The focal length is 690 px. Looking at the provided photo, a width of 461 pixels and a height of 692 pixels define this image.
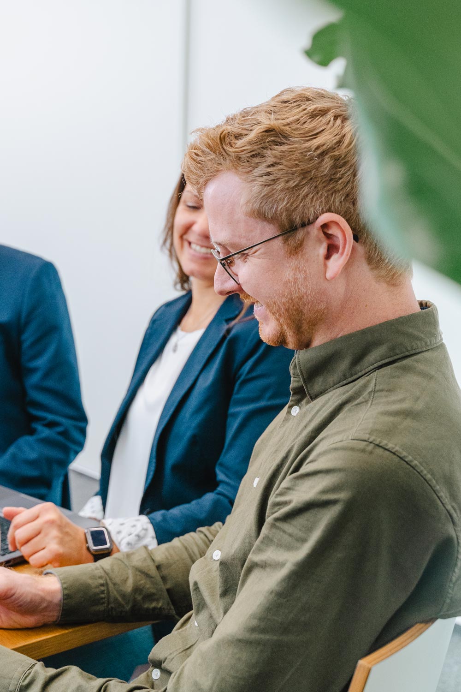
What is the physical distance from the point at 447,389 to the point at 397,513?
0.17m

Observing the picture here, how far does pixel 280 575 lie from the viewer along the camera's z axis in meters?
0.68

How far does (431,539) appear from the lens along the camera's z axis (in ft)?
2.12

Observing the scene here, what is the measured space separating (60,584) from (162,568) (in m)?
0.18

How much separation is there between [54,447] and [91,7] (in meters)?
2.33

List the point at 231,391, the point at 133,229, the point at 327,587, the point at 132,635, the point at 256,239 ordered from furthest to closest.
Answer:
the point at 133,229
the point at 231,391
the point at 132,635
the point at 256,239
the point at 327,587

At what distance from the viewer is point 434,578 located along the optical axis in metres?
0.68

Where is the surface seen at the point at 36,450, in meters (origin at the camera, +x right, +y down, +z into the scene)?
(-0.47, 0.25, 1.68)

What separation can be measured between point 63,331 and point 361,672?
52.9 inches

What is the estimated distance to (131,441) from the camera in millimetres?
1652

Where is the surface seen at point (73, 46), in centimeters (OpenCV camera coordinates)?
(-74, -142, 329)

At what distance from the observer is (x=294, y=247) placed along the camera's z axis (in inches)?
31.7

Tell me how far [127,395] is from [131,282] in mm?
1688

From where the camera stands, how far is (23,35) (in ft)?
11.5

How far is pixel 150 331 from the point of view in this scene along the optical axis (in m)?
1.76

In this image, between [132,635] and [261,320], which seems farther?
[132,635]

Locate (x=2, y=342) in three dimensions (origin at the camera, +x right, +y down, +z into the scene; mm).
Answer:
(-576, -10, 1747)

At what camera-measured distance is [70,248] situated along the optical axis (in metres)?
3.52

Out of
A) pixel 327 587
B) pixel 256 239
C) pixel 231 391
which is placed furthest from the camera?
pixel 231 391

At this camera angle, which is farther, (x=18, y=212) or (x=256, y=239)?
(x=18, y=212)

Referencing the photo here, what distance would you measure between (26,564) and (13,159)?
302 cm

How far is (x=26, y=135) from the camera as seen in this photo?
361 cm

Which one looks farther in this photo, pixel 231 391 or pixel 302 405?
pixel 231 391
